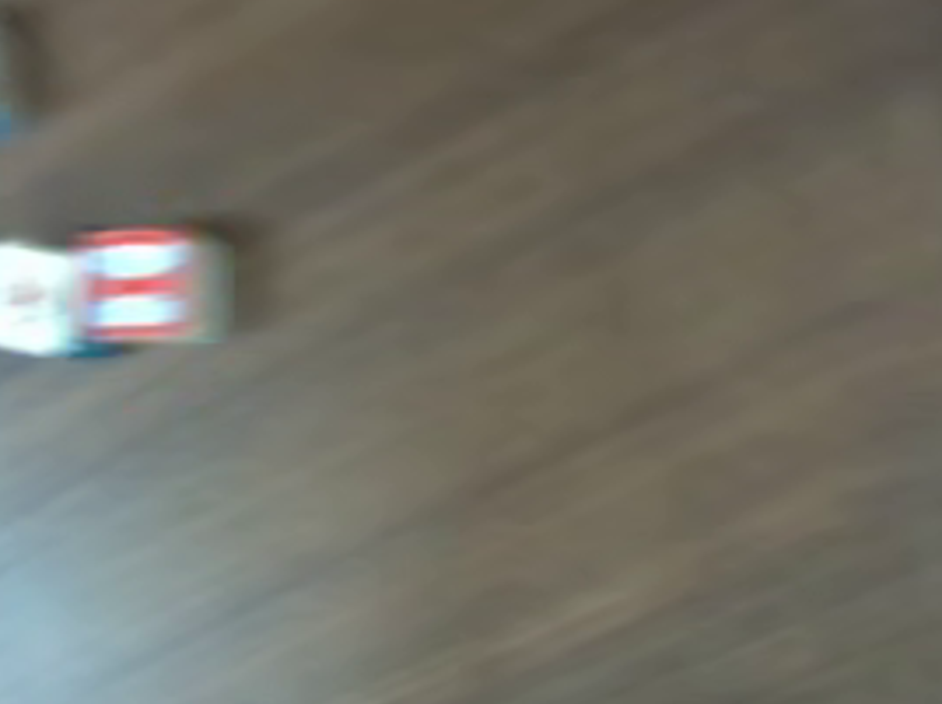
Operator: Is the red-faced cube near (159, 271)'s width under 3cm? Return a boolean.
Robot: false
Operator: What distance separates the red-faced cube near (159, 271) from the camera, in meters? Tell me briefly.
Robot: Looking through the camera, the red-faced cube near (159, 271) is about 0.325m away.
